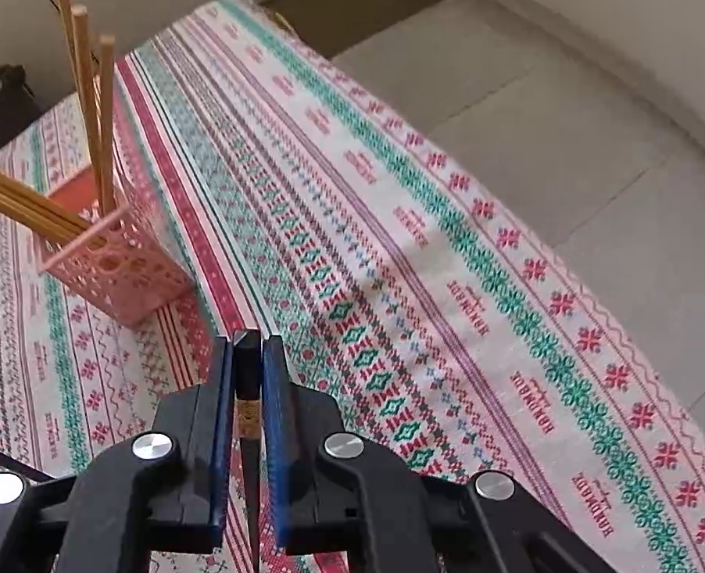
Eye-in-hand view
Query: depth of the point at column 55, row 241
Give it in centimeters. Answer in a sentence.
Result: The z-distance from the camera to the point at column 55, row 241 is 28.3 centimeters.
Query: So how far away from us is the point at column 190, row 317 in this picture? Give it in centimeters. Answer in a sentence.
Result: The range from the camera to the point at column 190, row 317 is 33.7 centimeters.
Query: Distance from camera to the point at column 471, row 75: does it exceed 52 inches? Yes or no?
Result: No
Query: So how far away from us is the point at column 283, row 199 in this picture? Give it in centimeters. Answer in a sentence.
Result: Relative to the camera, the point at column 283, row 199 sits at a depth of 36.8 centimeters.
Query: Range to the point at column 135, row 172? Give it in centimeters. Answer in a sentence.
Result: The distance between the lens and the point at column 135, row 172 is 42.5 centimeters.
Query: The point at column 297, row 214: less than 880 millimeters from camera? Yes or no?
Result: Yes
